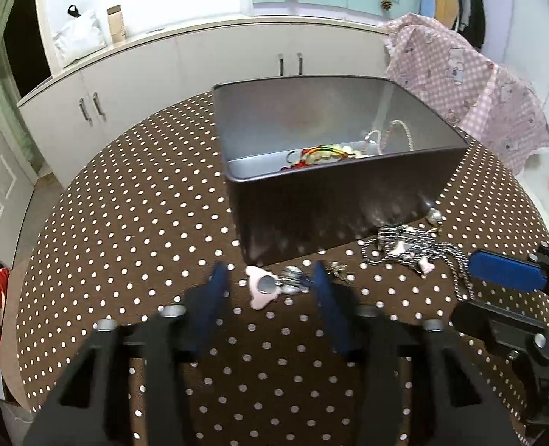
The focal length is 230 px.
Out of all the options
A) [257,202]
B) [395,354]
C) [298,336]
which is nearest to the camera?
[395,354]

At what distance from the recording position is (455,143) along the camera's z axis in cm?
10.9

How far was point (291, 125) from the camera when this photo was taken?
16.5cm

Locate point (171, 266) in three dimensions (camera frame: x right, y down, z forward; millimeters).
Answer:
(-61, 27, 128)

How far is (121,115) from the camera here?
66.4 cm

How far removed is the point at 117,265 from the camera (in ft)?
0.414

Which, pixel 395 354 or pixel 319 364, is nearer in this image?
pixel 395 354

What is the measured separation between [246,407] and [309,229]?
9.4cm

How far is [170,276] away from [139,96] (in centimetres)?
80.5

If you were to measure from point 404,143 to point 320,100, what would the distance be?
0.246ft

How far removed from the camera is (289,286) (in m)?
0.119

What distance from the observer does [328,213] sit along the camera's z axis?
0.106 metres

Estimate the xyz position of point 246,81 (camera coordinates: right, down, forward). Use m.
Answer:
(-0.017, -0.089, 0.128)

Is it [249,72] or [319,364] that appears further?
[249,72]

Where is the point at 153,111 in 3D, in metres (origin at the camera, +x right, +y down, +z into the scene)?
(-0.436, -0.399, 0.696)

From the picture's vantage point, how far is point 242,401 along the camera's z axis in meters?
0.087

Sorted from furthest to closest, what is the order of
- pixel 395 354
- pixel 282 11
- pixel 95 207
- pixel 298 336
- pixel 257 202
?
pixel 282 11 → pixel 95 207 → pixel 298 336 → pixel 257 202 → pixel 395 354

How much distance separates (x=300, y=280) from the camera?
0.123m

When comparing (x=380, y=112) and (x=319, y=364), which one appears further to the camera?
(x=380, y=112)

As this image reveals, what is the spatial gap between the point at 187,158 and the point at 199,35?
0.650 meters

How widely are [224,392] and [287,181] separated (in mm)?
101

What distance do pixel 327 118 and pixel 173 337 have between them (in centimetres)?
17.3

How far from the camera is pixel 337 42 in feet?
2.061
